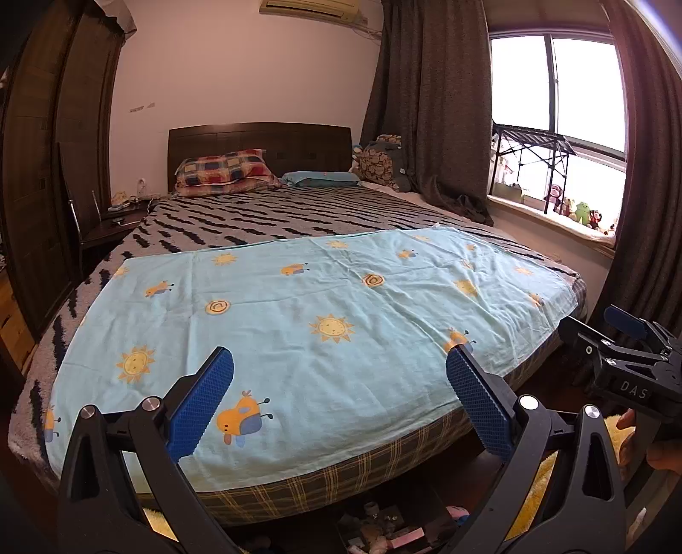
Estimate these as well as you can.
I need to know which is nearer the camera, the light-blue sun-printed cotton sheet at (x=298, y=315) or the bed at (x=341, y=482).
(1) the bed
(2) the light-blue sun-printed cotton sheet
1
Of point (x=423, y=350) and point (x=301, y=401), which sits deeper in the scene?
(1) point (x=423, y=350)
(2) point (x=301, y=401)
1
which of point (x=372, y=96) and point (x=398, y=458) does the camera see from farther away
(1) point (x=372, y=96)
(2) point (x=398, y=458)
1
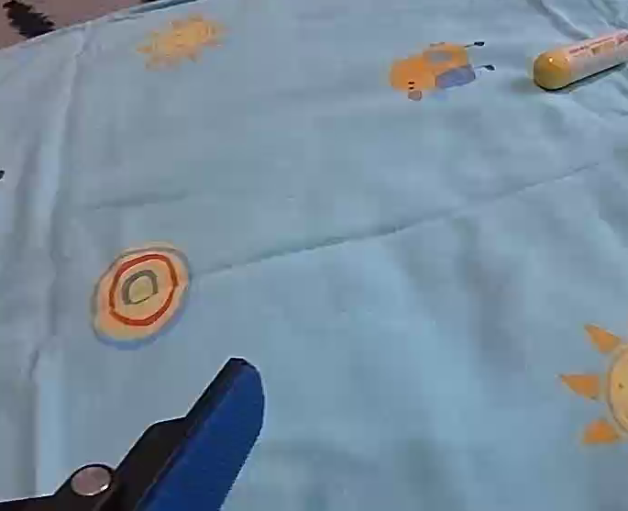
I need to know which is nearer the camera, point (x=402, y=102) or the light blue sheet at (x=389, y=277).
(1) the light blue sheet at (x=389, y=277)
(2) point (x=402, y=102)
1
Of point (x=594, y=14) and point (x=611, y=383), which sits deeper in the scene?
(1) point (x=594, y=14)
(2) point (x=611, y=383)
1
which of point (x=351, y=3) and point (x=194, y=391) does the camera see from farther away
(1) point (x=351, y=3)
(2) point (x=194, y=391)
1
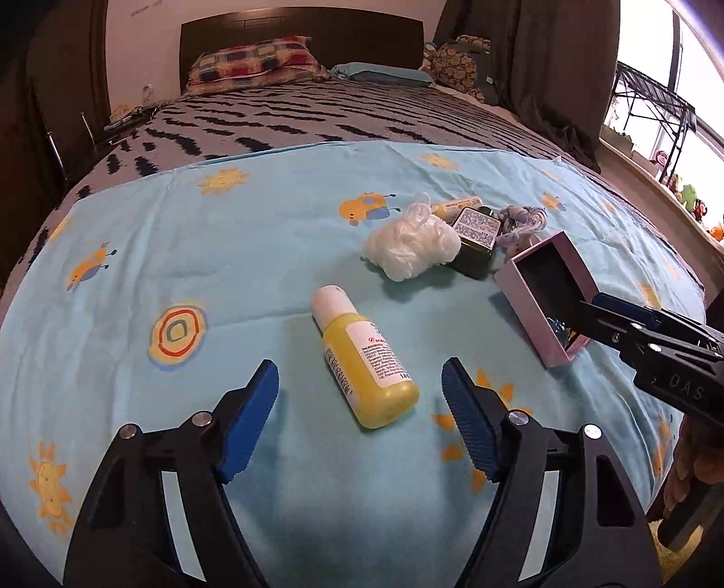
I need to know which is nearer the camera, the dark small box at (x=475, y=240) or the striped cover at (x=339, y=118).
(1) the dark small box
(2) the striped cover
1
Of point (x=469, y=484) and the white cap at (x=332, y=305), which sits deeper in the scene?
(1) the white cap at (x=332, y=305)
(2) point (x=469, y=484)
1
which of the crumpled white tissue at (x=409, y=247) and point (x=157, y=391) does the camera see from farther away
(1) point (x=157, y=391)
(2) the crumpled white tissue at (x=409, y=247)
2
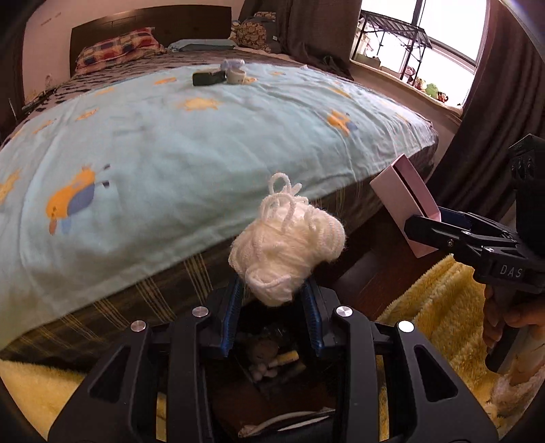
I need to know which is nearer the camera, the dark green box at (x=208, y=77) or the bed at (x=190, y=142).
(1) the dark green box
(2) the bed
2
Of the small white cup at (x=235, y=75) and point (x=347, y=112), which sits deeper in the scene?
(1) point (x=347, y=112)
(2) the small white cup at (x=235, y=75)
2
which of point (x=345, y=172) and the white yarn ball at (x=286, y=245) does the camera see from farther away
(1) the white yarn ball at (x=286, y=245)
(2) point (x=345, y=172)
2
